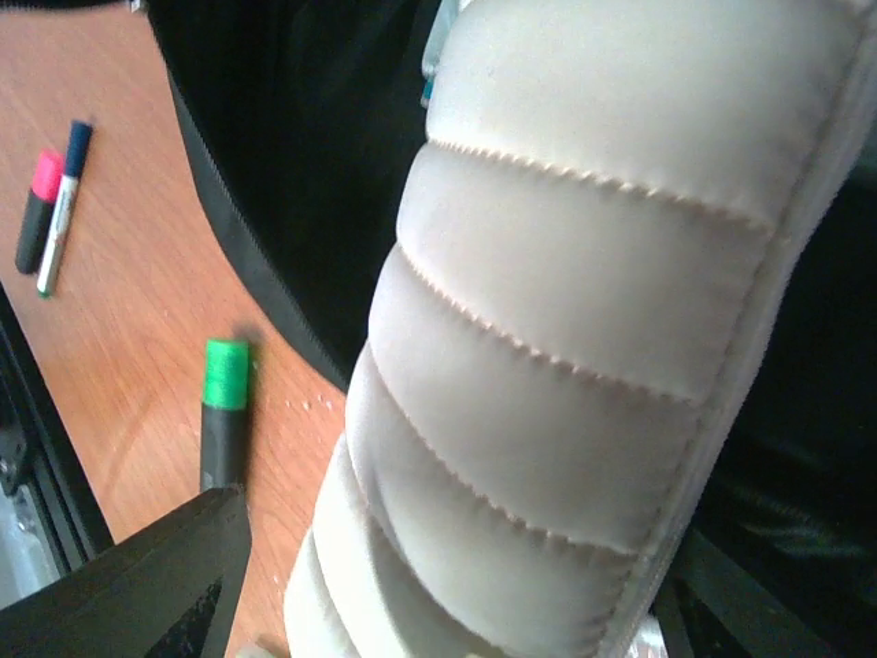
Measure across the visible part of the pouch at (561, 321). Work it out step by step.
True size ≈ 6.0 cm
Edge pixels: (383, 271), (754, 377)
Size in the image = √((754 - 383)² + (377 - 271)²) = 386 px
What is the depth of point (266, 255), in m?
0.16
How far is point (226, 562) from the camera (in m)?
0.09
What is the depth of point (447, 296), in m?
0.08
